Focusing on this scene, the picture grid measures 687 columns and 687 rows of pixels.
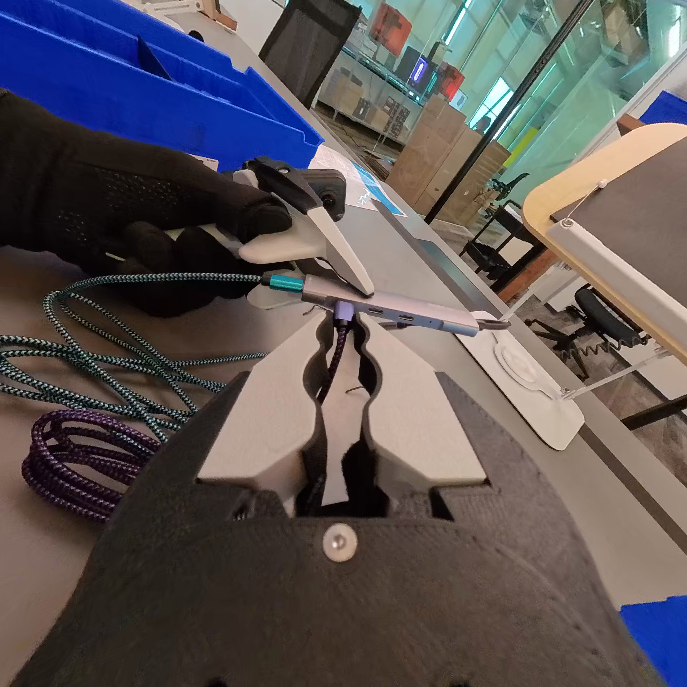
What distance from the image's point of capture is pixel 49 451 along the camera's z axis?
129mm

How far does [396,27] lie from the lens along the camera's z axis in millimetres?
4117

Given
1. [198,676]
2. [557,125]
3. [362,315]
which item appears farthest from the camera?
[557,125]

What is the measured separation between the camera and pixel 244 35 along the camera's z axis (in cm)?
382.6

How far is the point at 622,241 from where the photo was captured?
0.33 m

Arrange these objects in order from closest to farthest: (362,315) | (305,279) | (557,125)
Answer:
(362,315) → (305,279) → (557,125)

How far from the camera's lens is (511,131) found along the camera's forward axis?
15.090 ft

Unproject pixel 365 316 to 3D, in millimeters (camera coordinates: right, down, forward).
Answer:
(10, -12, 128)

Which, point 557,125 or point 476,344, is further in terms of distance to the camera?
point 557,125

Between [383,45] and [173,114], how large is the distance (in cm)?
578.3

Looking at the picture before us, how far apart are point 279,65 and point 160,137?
60.65 inches

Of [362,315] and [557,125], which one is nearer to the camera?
[362,315]

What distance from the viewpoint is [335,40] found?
47.42 inches

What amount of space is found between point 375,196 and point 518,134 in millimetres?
5536

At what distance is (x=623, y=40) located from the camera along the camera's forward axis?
133.40 inches

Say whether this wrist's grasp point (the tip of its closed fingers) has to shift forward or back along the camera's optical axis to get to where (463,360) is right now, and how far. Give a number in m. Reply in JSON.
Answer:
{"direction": "forward", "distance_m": 0.236}

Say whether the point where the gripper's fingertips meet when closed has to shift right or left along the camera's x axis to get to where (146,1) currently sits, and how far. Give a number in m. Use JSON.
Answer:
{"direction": "left", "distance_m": 0.546}

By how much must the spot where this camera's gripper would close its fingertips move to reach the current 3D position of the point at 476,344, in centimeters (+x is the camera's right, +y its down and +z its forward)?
(19.8, 1.6, 27.6)

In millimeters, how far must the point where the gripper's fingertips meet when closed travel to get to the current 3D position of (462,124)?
3558

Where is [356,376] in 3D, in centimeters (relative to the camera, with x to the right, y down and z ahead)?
(1.3, 3.1, 27.5)

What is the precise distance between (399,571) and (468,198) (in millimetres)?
4458

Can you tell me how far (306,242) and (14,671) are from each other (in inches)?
8.33

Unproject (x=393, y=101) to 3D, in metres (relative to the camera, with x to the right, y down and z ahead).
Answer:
(0.844, -4.071, 4.840)

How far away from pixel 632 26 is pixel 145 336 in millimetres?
5791

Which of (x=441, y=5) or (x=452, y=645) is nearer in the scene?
(x=452, y=645)

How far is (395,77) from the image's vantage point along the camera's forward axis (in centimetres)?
456.5

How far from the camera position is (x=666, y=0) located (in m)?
2.67
